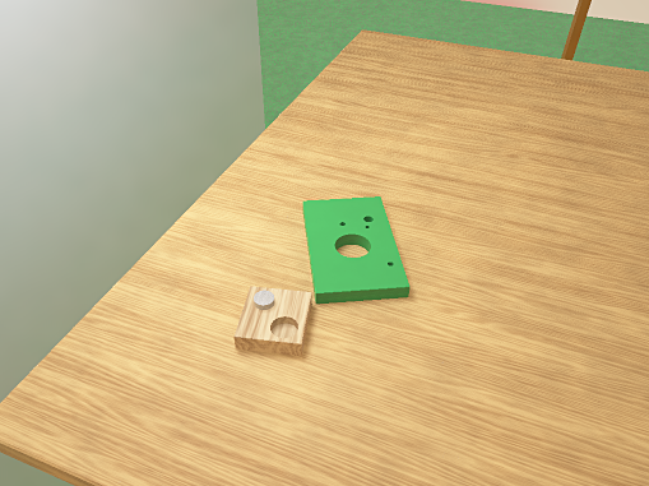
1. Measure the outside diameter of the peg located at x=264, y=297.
0.024 m
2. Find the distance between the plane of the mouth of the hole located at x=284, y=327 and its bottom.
0.012 m
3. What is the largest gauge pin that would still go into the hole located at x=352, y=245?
0.047 m
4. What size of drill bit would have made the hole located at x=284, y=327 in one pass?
0.031 m
